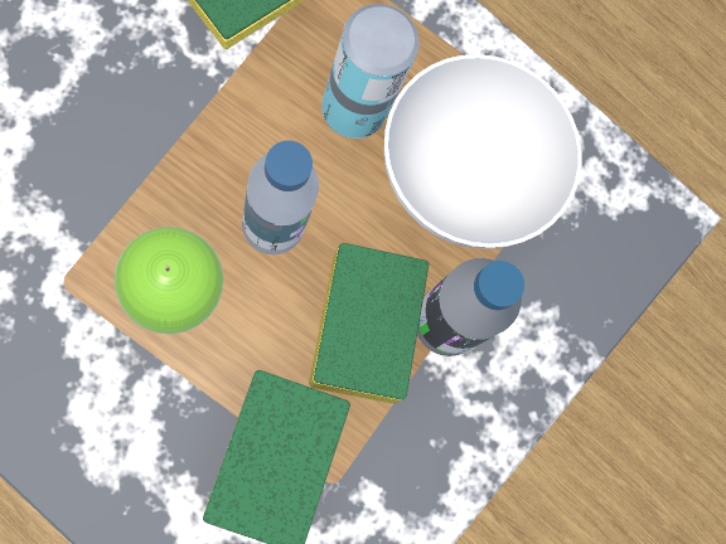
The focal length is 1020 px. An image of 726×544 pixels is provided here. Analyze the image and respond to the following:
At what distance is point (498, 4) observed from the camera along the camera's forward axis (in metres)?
1.924

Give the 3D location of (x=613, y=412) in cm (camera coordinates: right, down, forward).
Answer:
(43.7, 24.5, 178.9)

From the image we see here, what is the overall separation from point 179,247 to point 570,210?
32.3cm

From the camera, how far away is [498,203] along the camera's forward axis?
81.6cm

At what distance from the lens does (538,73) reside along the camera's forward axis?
33.59 inches

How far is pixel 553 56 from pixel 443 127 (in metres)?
1.172

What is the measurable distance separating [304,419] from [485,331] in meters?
0.146

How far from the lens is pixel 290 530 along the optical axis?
709 millimetres

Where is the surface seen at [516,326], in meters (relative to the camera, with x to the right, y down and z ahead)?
(0.120, 0.043, 0.803)

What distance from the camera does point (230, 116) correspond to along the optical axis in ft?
2.636

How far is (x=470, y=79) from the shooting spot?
0.803 meters

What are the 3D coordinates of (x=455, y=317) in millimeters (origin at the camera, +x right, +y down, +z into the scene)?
(62, 31, 686)

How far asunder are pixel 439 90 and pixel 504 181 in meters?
0.091

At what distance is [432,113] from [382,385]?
0.742 ft

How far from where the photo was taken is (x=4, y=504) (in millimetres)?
1605

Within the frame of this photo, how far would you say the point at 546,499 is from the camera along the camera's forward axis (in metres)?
1.738

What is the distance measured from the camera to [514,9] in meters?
1.927
